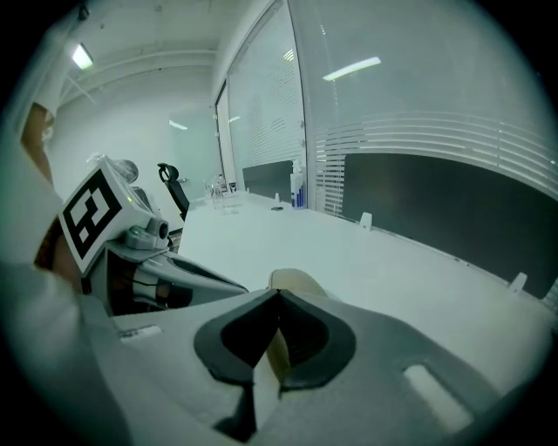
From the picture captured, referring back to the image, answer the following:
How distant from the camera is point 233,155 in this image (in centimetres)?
147.5

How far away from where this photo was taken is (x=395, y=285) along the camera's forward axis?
19.4 centimetres

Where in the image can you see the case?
[296, 282]

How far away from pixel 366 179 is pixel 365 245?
0.213 meters

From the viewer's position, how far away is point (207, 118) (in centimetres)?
184.0

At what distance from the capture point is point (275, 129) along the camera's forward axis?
714 millimetres

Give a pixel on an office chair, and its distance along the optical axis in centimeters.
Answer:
(173, 187), 82.6 centimeters

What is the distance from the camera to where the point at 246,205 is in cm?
83.5

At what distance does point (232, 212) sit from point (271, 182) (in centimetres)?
34.1

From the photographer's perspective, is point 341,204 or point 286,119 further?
point 286,119

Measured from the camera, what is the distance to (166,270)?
7.8 centimetres

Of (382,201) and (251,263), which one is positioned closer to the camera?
(251,263)

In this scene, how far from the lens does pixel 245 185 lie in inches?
51.75

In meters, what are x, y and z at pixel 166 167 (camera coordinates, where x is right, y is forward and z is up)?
(-0.895, 0.812, 0.446)

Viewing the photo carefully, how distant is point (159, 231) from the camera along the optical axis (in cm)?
11.1

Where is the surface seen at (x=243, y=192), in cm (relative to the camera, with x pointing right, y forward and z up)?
(-36.5, 129.8, 31.3)

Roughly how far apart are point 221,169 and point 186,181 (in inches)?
27.30

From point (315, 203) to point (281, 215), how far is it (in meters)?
0.186

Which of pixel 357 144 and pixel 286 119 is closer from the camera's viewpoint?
pixel 357 144
